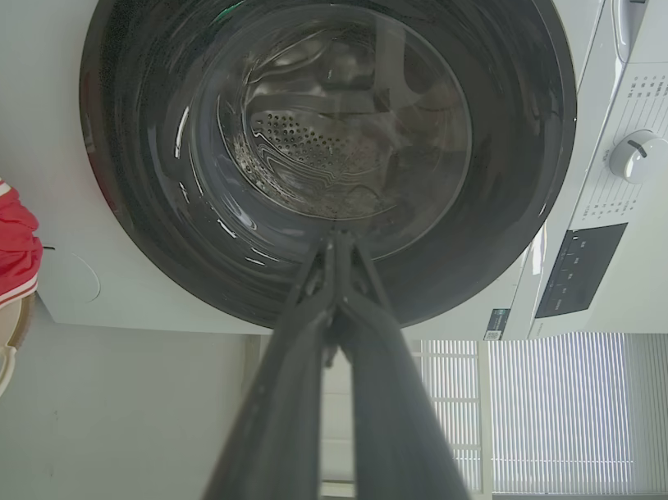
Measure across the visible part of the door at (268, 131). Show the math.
Real size ≈ 49.4 cm
Edge pixels: (82, 131), (574, 131)
Size in pixels = 574 - 82 = 492 px
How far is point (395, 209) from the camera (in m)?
0.510
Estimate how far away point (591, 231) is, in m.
0.500
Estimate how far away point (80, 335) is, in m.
0.751
